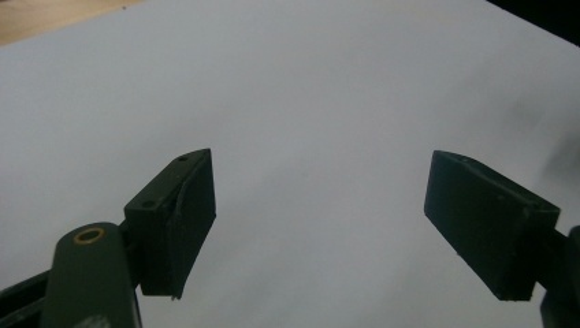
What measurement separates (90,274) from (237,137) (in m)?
0.178

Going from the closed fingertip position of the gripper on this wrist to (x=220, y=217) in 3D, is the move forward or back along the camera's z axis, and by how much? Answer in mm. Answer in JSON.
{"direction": "forward", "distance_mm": 80}

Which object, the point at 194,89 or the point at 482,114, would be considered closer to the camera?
the point at 194,89

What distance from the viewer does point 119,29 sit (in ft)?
0.910

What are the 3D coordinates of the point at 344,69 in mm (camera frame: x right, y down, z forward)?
(52, -93, 289)

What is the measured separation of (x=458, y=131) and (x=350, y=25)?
0.166 metres

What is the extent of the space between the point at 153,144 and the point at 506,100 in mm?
332

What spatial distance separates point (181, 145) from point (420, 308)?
19.2cm

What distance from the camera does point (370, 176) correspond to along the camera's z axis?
0.224 metres

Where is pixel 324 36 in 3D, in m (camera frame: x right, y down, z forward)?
(0.037, -0.136, 0.314)

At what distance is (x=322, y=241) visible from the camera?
0.629 feet

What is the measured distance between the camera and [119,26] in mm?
280

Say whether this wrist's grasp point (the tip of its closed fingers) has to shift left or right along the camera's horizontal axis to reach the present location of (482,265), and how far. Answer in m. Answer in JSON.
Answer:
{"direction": "right", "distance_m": 0.040}

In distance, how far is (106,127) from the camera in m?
0.217

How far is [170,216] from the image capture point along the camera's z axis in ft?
0.226

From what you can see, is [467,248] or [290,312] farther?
[290,312]

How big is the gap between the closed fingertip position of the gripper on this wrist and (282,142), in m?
0.121

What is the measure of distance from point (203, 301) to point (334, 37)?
0.908 ft

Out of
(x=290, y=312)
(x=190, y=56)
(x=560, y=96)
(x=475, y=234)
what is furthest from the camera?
(x=560, y=96)

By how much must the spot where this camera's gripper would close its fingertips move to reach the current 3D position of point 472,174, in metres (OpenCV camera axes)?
(0.040, 0.001, -0.031)

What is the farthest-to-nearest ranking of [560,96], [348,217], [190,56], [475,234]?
[560,96] > [190,56] > [348,217] > [475,234]

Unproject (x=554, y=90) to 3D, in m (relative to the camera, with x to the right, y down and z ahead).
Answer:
(0.284, -0.079, 0.317)

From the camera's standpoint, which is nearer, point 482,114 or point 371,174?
point 371,174

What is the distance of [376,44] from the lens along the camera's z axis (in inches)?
12.54

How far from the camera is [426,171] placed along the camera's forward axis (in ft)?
0.771

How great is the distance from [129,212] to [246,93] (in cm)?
20.1

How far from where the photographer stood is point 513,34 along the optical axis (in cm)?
36.7
